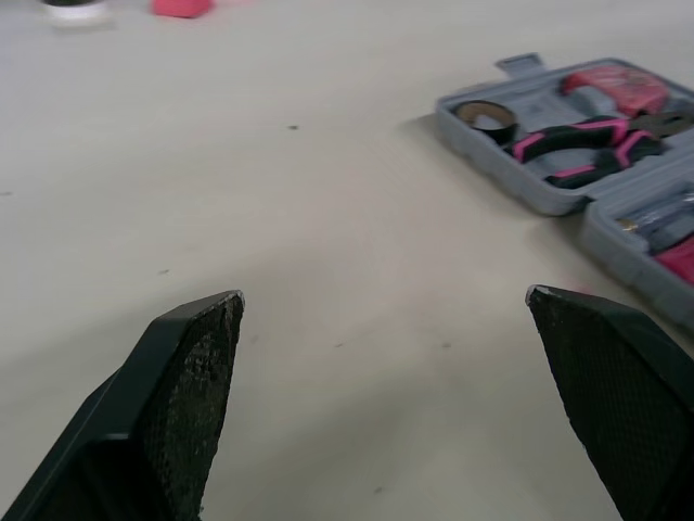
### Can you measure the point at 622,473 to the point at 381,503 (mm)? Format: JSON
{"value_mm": 74}

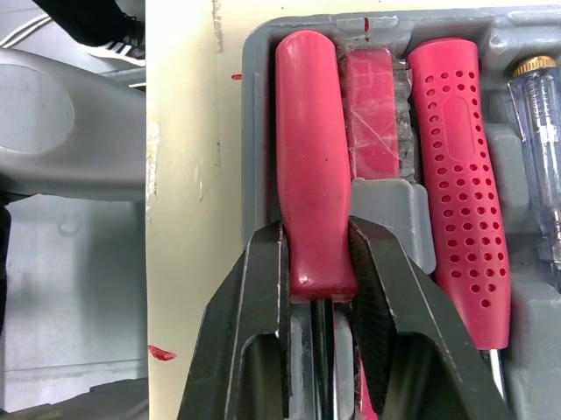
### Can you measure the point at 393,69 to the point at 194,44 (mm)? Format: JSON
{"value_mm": 77}

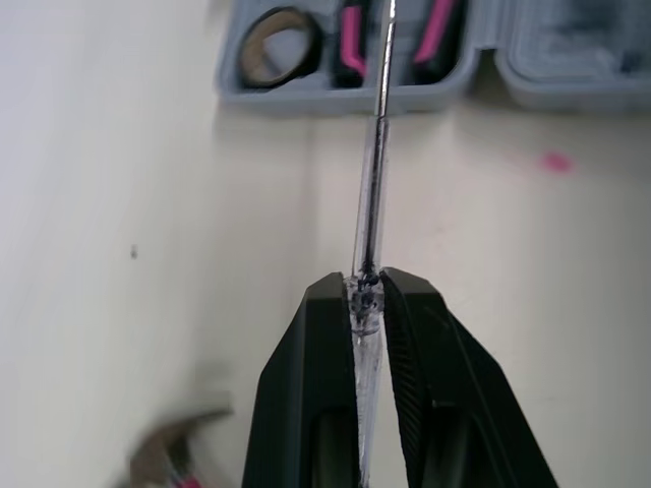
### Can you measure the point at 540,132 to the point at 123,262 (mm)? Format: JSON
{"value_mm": 204}

